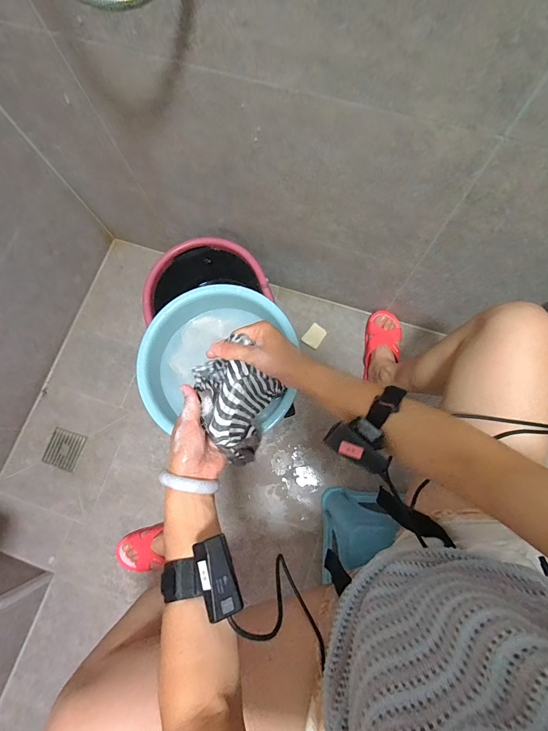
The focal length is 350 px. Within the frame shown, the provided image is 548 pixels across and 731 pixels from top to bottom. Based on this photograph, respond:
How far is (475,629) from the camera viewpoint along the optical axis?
0.852 ft

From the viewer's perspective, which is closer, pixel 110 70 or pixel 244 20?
pixel 244 20

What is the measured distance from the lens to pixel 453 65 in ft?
1.13

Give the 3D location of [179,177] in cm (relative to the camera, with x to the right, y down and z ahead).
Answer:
(-18.0, -36.0, 66.9)

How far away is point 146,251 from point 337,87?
0.77 m

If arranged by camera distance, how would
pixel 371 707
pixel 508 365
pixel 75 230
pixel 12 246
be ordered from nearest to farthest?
pixel 371 707, pixel 508 365, pixel 12 246, pixel 75 230

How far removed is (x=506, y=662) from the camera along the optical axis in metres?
0.23

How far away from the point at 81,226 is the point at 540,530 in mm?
1086

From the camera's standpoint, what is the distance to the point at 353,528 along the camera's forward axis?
649 mm

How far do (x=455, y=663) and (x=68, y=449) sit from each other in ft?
3.16

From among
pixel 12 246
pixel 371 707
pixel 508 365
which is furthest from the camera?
pixel 12 246

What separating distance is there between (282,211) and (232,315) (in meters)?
0.22

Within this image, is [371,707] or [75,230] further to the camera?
[75,230]

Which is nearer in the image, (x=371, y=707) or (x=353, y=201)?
(x=371, y=707)

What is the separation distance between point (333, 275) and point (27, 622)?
3.545ft

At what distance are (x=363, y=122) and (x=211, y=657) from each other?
0.61m

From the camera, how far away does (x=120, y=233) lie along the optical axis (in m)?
1.01

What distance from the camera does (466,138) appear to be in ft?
1.34

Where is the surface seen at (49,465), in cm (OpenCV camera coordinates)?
(-59.4, 26.7, 93.5)

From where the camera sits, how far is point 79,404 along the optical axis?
37.77 inches

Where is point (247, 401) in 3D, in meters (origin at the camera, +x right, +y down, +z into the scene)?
(-0.035, 0.048, 0.464)

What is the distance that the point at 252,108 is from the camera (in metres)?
0.47

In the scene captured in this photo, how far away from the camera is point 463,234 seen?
55.5 cm
